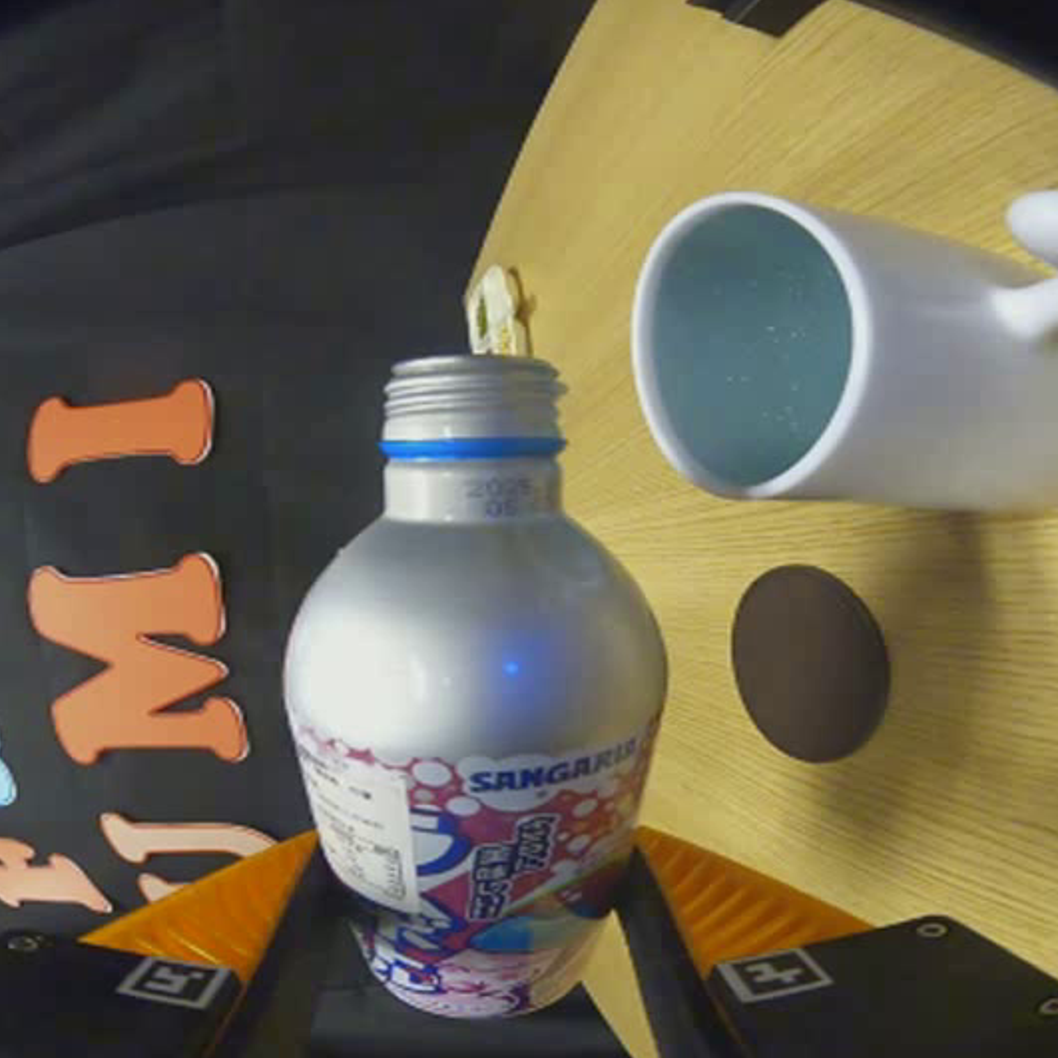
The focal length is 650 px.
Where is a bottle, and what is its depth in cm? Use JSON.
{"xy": [479, 658], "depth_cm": 8.5}
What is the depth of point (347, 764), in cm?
9.3
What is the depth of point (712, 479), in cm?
9.8
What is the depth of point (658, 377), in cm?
10.3
